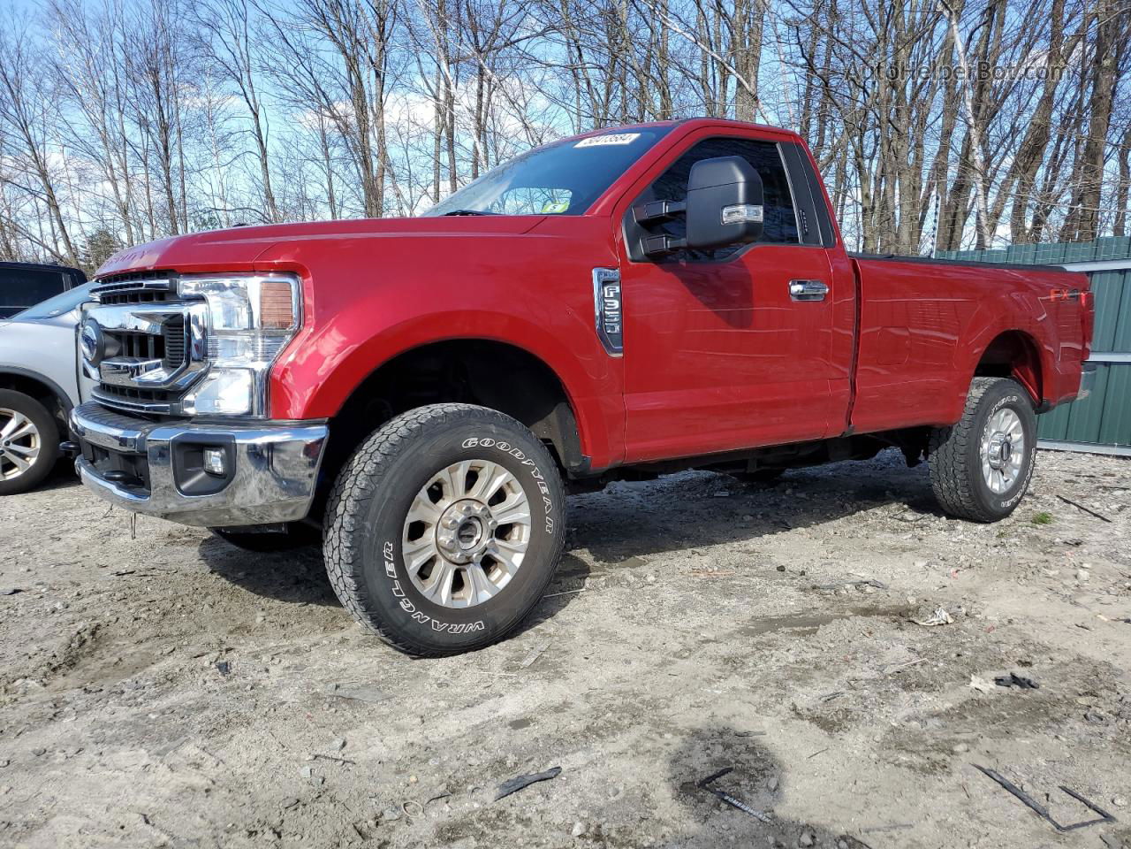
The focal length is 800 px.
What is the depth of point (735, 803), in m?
2.104
